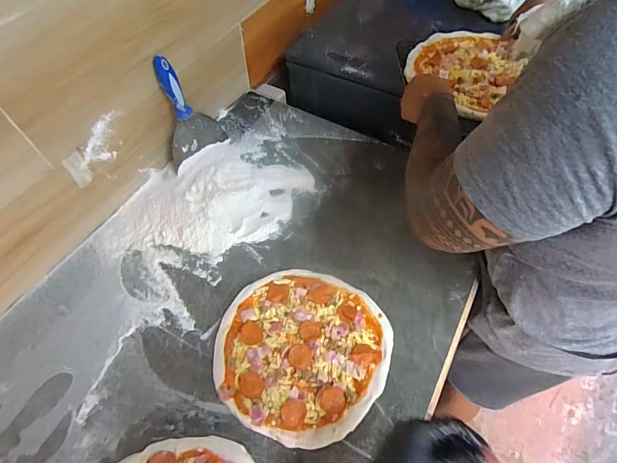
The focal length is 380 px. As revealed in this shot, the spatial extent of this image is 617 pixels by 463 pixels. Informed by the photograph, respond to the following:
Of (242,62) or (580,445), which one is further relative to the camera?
(580,445)

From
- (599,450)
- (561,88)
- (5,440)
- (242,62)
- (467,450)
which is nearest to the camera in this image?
(561,88)

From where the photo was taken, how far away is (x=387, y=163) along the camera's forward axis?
840 millimetres

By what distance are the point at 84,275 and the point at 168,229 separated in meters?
0.167

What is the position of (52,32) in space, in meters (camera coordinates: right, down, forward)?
(-0.385, -0.299, 0.581)

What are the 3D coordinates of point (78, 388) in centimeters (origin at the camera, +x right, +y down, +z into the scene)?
(-36.1, 24.7, 60.8)

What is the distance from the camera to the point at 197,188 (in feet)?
2.593

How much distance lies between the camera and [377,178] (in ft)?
2.692

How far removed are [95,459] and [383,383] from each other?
435 millimetres

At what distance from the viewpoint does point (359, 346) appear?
0.618 m

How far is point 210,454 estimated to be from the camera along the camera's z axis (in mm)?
542

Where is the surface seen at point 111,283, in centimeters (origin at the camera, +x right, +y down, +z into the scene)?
(-35.5, 9.4, 69.6)

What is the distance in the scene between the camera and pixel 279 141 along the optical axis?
899mm

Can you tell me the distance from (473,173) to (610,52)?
0.474 ft

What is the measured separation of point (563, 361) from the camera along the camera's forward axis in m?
0.645

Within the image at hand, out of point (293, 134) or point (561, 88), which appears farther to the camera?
point (293, 134)

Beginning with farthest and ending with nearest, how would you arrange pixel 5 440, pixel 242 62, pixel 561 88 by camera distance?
pixel 242 62 → pixel 5 440 → pixel 561 88

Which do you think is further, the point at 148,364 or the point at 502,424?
the point at 502,424

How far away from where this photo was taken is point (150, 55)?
28.01 inches

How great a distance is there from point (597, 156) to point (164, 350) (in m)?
0.638

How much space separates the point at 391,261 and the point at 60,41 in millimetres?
654

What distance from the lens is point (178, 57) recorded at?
756mm

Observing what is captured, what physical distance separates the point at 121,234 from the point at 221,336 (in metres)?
0.305
